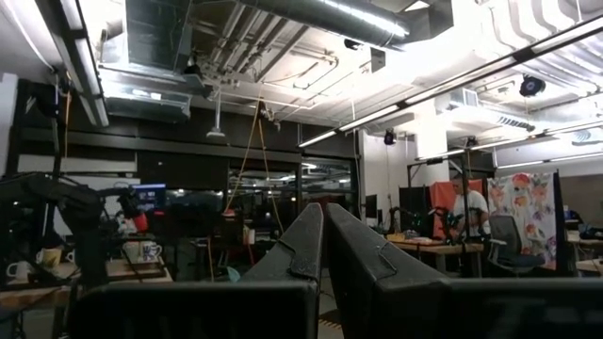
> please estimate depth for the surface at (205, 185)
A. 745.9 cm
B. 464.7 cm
B
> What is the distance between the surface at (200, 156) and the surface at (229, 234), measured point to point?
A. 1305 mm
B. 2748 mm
A
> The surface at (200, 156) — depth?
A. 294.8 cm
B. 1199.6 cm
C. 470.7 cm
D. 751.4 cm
C
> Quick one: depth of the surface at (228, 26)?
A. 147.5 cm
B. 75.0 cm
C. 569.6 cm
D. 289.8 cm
D
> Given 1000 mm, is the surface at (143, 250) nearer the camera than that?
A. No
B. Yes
A
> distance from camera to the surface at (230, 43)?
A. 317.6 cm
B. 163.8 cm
A
